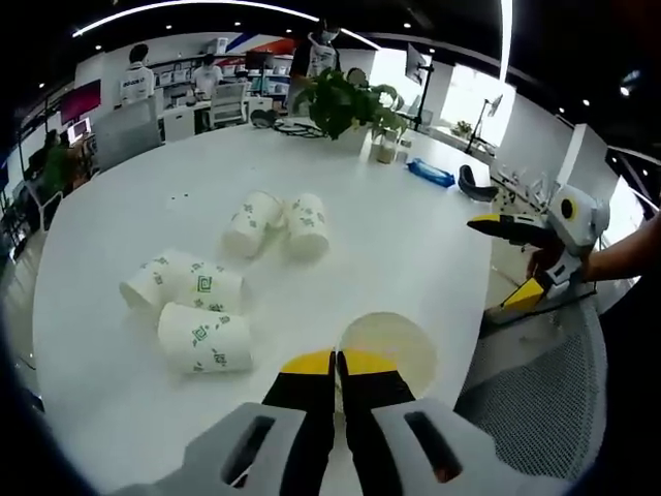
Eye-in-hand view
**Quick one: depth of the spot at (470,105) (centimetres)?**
roughly 361.7 centimetres

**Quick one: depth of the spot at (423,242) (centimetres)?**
roughly 39.9 centimetres

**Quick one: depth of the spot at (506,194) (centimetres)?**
roughly 336.9 centimetres

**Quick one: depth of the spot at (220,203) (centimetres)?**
roughly 39.1 centimetres

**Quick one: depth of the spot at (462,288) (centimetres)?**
roughly 32.0 centimetres

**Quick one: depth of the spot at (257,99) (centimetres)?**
roughly 237.9 centimetres

